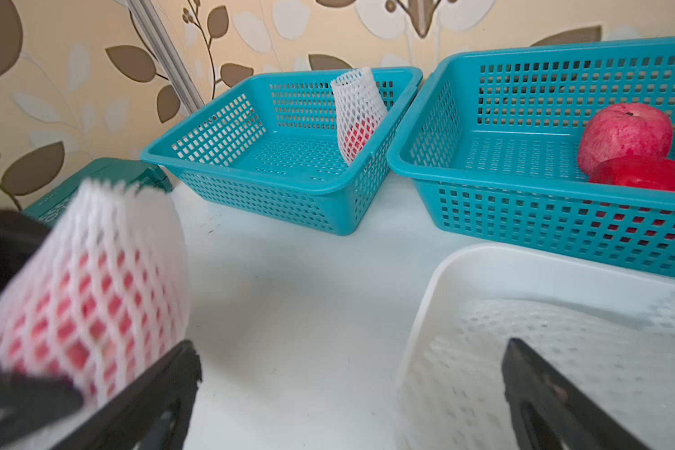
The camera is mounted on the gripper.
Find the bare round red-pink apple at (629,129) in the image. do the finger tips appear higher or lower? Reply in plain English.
The finger tips are lower in the image.
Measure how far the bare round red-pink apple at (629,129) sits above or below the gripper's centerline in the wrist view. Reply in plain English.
Offset is 3 millimeters up.
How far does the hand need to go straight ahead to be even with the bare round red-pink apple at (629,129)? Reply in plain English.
The bare round red-pink apple at (629,129) is 223 millimeters ahead.
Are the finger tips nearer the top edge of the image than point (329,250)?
No.
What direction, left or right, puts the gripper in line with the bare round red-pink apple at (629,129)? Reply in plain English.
Right, that's it.
